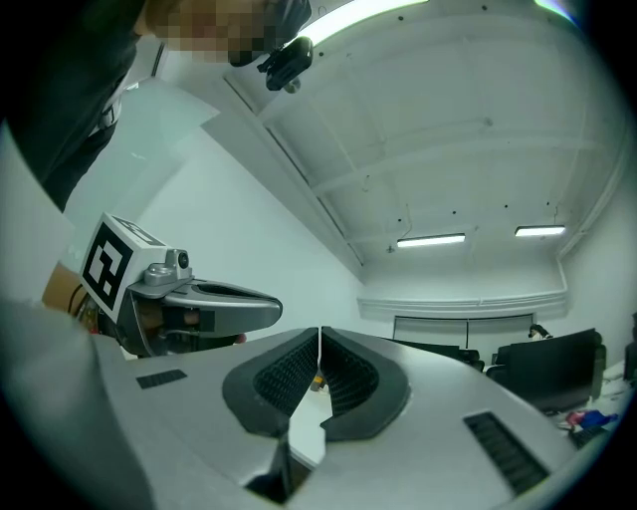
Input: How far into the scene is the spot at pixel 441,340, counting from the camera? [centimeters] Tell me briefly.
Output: Relative to the camera, the spot at pixel 441,340 sits at a depth of 264.2 cm.
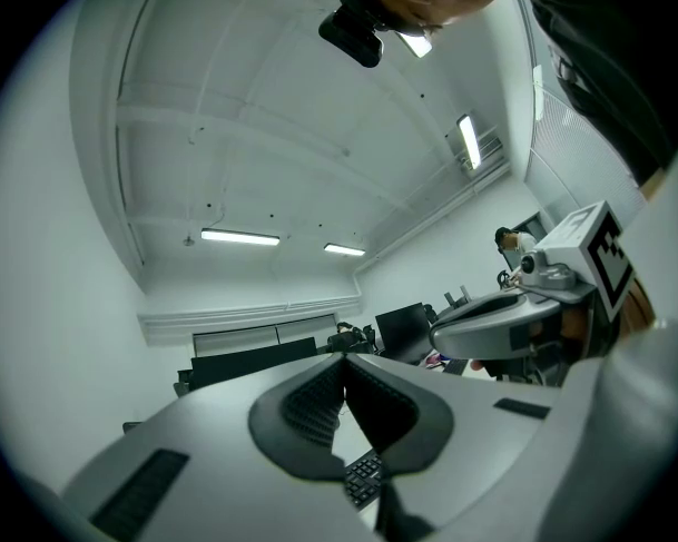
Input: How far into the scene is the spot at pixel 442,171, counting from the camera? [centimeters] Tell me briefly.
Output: Relative to the camera, the spot at pixel 442,171 sits at a depth of 294.4 cm.
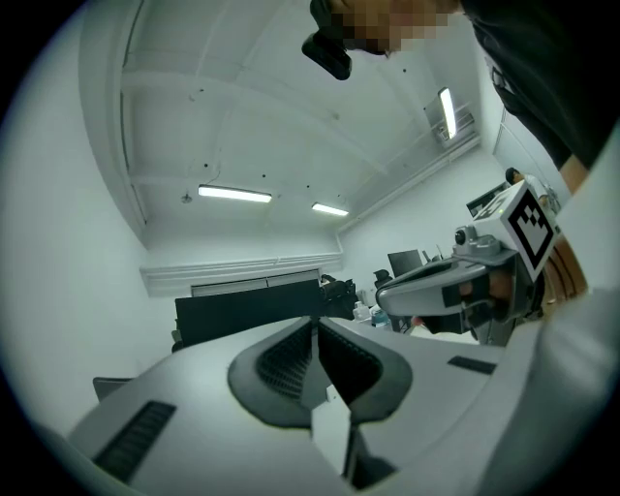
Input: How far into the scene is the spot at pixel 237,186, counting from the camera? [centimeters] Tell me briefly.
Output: Relative to the camera, the spot at pixel 237,186 sits at a depth of 258.7 cm.
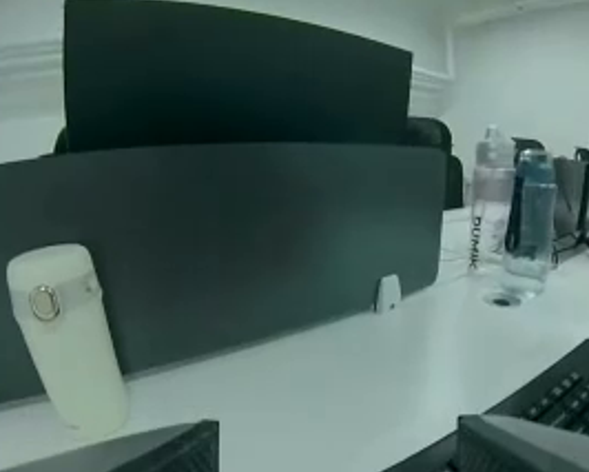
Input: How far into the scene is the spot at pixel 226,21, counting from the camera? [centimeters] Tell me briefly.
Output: Relative to the camera, the spot at pixel 226,21 sits at a depth of 44.2 cm.
